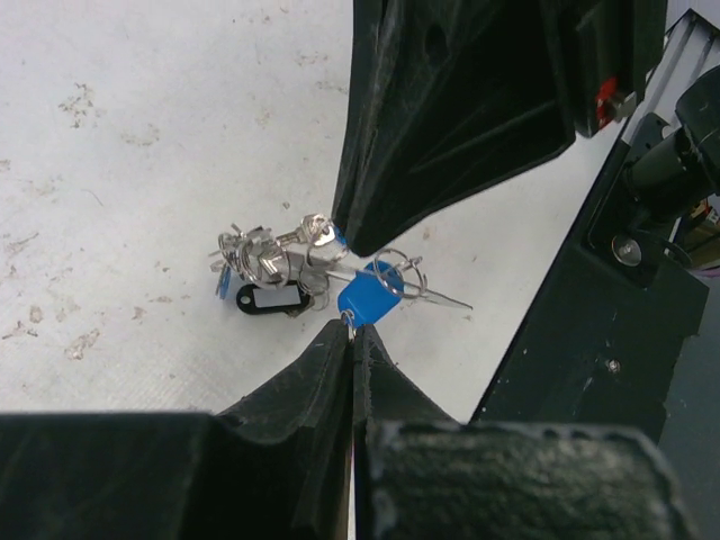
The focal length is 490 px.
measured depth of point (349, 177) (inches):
6
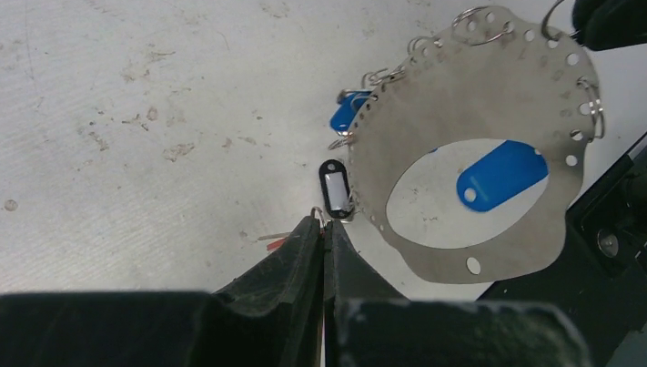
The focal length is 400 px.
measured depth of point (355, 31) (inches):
14
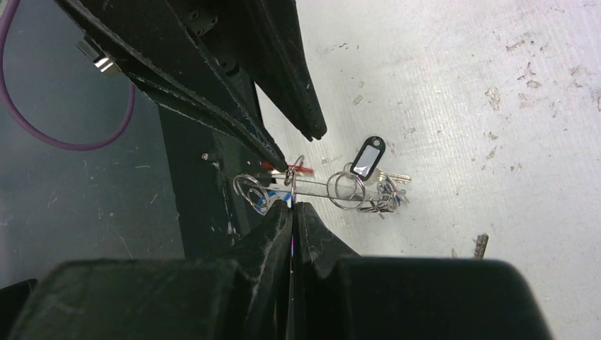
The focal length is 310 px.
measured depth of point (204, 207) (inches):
14
